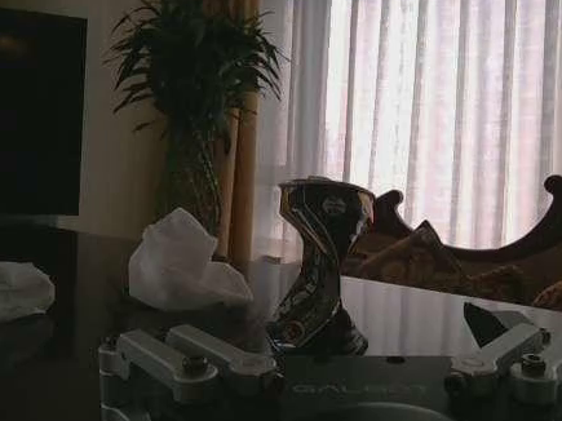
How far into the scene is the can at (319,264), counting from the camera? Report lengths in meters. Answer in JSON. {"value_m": 0.25}
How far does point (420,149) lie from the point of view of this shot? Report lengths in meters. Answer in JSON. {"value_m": 2.36}
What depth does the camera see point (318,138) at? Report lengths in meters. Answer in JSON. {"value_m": 2.70}
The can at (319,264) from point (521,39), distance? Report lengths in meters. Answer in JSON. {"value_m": 2.23}
